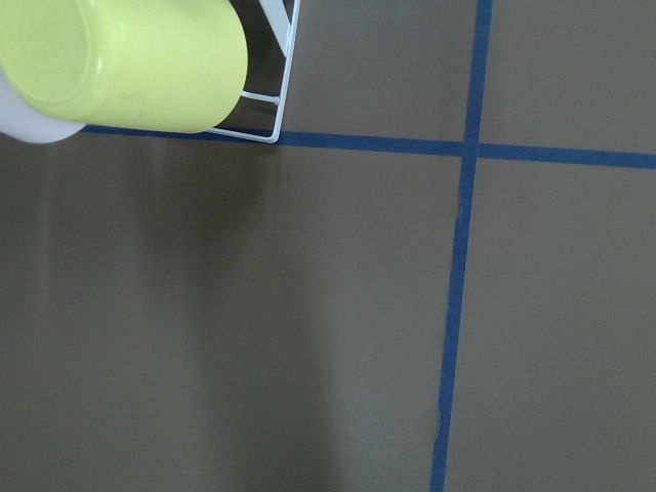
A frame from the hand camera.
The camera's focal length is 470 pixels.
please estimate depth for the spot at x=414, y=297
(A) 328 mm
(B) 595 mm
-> (A) 328 mm
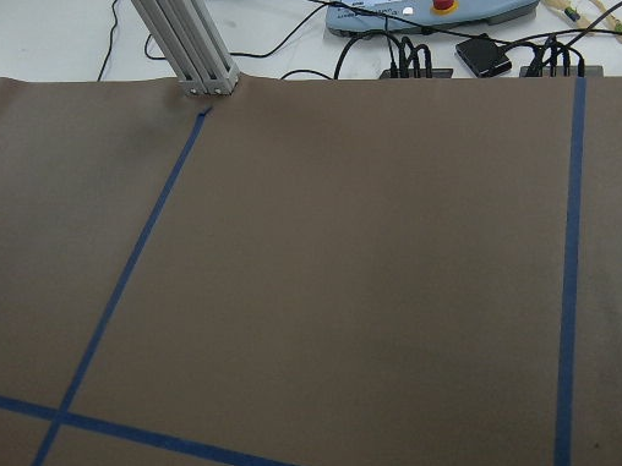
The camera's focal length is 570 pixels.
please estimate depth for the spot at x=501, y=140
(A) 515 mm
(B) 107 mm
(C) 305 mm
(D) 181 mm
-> (A) 515 mm
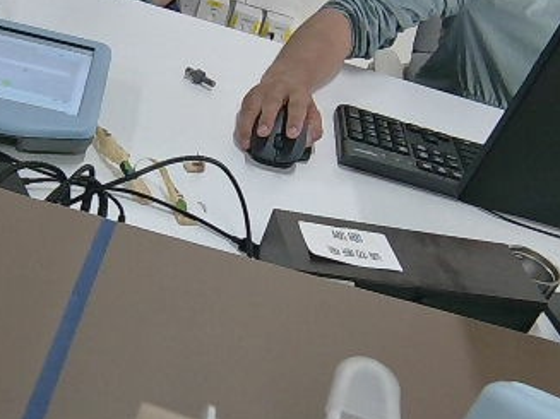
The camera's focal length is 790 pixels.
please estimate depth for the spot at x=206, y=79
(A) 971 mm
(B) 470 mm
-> (A) 971 mm
